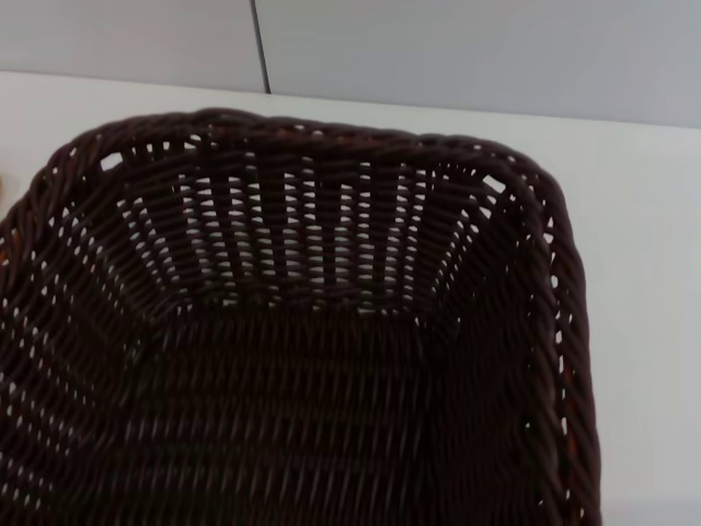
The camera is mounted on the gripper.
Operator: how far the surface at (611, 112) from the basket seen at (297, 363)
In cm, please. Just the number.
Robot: 27.0
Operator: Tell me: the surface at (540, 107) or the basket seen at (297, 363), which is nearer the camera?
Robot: basket seen at (297, 363)
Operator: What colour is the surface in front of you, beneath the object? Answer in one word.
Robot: White
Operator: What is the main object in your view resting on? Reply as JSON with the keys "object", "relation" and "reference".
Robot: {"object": "dark brown woven basket", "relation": "on", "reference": "white surface"}
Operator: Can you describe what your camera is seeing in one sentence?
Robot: A dark brown woven basket, seen from above and looking empty, sits on a white surface in front of a pale grey panel.
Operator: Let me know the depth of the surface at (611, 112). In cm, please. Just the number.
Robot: 44.1
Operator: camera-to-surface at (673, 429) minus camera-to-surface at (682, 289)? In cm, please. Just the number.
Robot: -5.1
